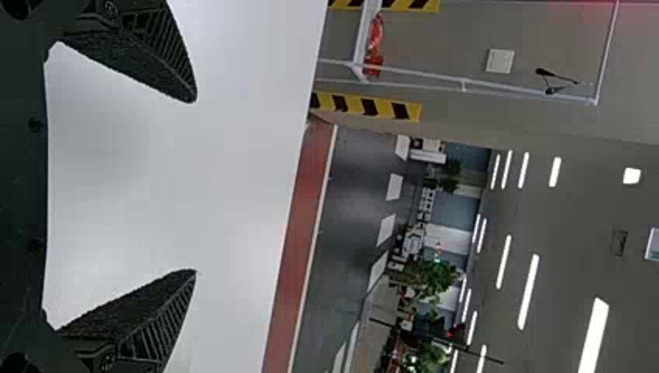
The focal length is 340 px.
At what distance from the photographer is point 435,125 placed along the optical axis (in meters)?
2.043

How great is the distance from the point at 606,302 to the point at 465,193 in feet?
32.321

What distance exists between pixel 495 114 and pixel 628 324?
2480 millimetres

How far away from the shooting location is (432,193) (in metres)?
13.034

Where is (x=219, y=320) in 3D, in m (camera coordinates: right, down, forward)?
(-0.125, 0.155, 0.383)

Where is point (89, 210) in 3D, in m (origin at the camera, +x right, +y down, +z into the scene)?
(-0.157, 0.017, 0.218)

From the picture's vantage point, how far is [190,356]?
1.121 ft

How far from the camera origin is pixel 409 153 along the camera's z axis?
8725 mm

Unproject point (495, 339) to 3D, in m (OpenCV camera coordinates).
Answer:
(3.568, 3.336, 7.204)

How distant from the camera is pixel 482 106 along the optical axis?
6.006 feet

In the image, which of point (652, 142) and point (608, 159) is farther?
point (608, 159)

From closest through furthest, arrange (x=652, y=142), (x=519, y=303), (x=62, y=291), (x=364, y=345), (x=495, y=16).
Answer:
1. (x=62, y=291)
2. (x=652, y=142)
3. (x=495, y=16)
4. (x=519, y=303)
5. (x=364, y=345)

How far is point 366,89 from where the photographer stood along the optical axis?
202.8 centimetres

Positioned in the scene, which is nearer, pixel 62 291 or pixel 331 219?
pixel 62 291

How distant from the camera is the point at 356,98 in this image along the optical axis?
2.065 m

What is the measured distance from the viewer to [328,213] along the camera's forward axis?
3447 mm

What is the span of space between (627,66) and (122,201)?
2.184 metres

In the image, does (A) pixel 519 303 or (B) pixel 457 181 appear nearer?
(A) pixel 519 303

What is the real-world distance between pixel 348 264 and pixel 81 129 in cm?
467.2

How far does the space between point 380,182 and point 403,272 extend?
3869 mm

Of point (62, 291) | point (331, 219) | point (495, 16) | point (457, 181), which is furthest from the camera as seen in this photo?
point (457, 181)

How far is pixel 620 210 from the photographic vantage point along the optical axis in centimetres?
330.9

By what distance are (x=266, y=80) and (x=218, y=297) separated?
0.816 feet
